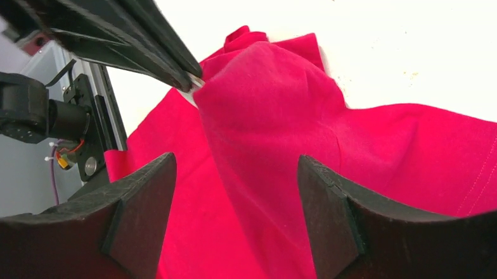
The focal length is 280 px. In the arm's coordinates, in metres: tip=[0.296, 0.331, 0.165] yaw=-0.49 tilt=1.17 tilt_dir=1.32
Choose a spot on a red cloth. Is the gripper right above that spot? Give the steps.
Red cloth: pixel (427, 155)
Spot straight below the gripper: (311, 175)
Error right in the picture ≈ 0.101 m
Error up in the picture ≈ 0.014 m
Picture right, in the arm's axes = (cos(yaw), sin(yaw)) = (cos(-0.49), sin(-0.49)) = (0.882, -0.471)
Picture up, in the arm's axes = (-sin(yaw), cos(yaw)) = (0.471, 0.882)
Move = error right × picture right + error up × picture up = 0.101 × (0.882, -0.471) + 0.014 × (0.471, 0.882) = (0.096, -0.035) m
Target = tip + move = (0.296, 0.331) + (0.096, -0.035) = (0.392, 0.296) m
Length of the move = √(0.096² + (-0.035)²) = 0.102 m
Lined up (within 0.02 m)? 0.102 ≥ 0.02, so no
